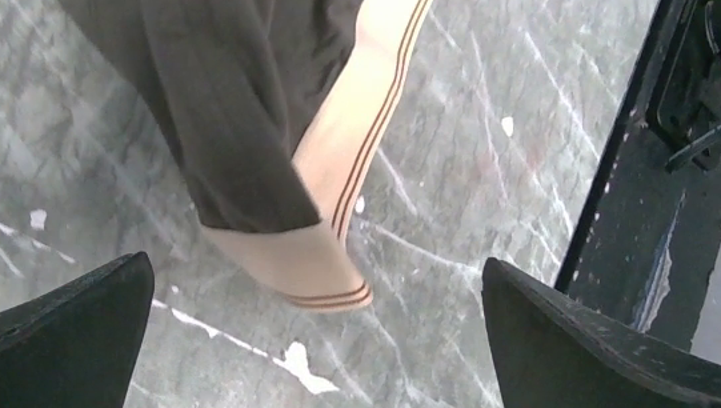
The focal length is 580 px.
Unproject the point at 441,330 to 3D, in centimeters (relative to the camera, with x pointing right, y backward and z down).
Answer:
(4.2, -30.5, 6.6)

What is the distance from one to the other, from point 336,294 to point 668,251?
27.6 cm

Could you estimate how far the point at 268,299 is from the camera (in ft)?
0.861

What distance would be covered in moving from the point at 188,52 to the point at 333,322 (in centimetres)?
15.8

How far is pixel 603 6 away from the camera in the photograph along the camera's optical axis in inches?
14.78

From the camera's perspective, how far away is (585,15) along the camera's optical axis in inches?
14.45

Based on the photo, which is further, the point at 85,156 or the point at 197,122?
the point at 85,156

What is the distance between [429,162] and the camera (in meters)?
0.307

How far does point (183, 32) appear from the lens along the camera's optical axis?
0.513 ft

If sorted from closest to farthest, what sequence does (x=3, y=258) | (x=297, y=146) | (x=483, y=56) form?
(x=3, y=258) < (x=297, y=146) < (x=483, y=56)

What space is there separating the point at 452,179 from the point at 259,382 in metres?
0.144

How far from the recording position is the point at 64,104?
22.7cm

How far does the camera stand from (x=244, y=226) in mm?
186

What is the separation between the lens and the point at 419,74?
1.007 ft

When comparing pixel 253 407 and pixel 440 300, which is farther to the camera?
pixel 440 300

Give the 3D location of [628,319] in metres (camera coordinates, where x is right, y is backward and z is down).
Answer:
(0.169, -0.368, 0.073)

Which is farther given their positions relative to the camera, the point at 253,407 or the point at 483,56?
the point at 483,56

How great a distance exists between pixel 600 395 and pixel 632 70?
35.3 cm

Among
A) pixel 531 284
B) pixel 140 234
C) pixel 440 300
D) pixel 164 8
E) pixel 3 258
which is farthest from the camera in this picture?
pixel 440 300

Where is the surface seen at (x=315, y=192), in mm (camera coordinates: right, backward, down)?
(-20, -257, -5)

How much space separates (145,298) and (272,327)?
0.124 meters

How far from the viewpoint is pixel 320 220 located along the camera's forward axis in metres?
0.182
